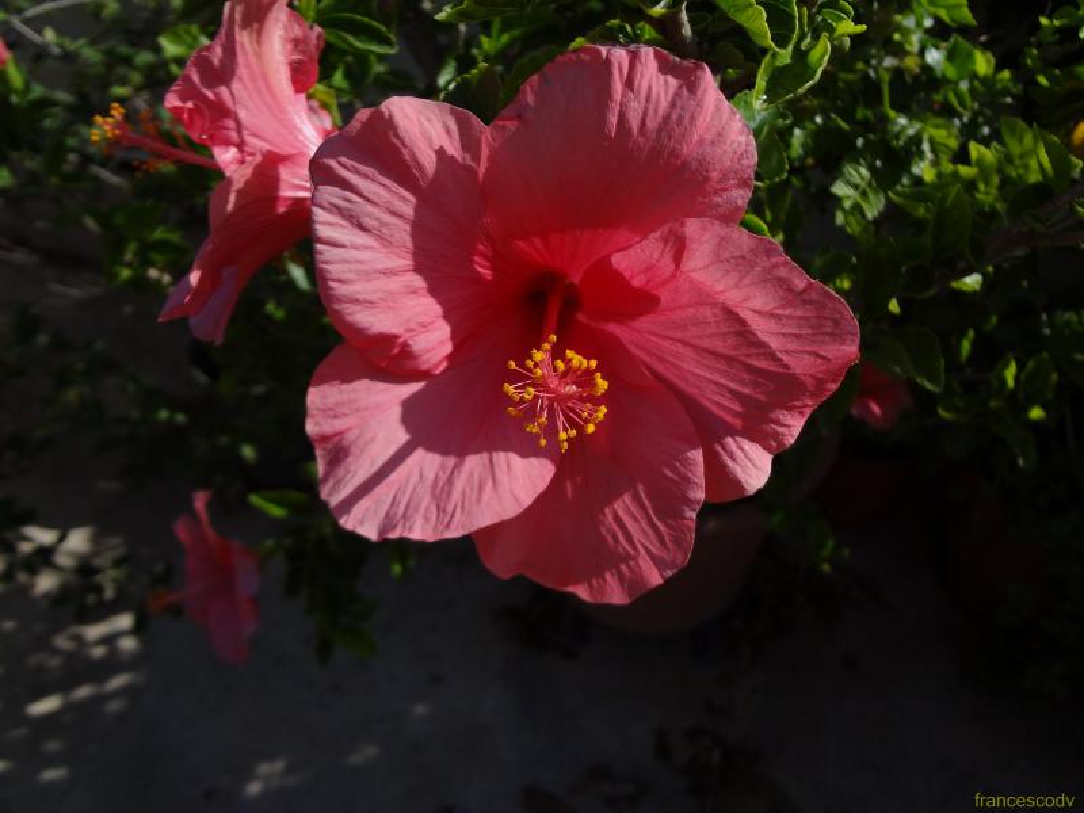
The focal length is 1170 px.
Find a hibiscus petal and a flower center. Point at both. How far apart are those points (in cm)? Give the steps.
Hibiscus petal: at (726, 328), depth ≈ 24.6 cm
Flower center: at (144, 140), depth ≈ 29.8 cm
Difference across the image ≈ 15.0 cm
Depth difference = 29.8 - 24.6 = 5.2 cm
Total distance = sqrt(difference across the image^2 + depth difference^2) = sqrt(15.0^2 + 5.2^2) = 15.9 cm
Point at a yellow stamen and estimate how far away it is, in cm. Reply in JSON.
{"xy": [557, 393], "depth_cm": 26.7}
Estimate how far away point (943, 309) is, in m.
0.323
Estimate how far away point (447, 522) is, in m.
0.257
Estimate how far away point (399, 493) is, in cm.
25.9
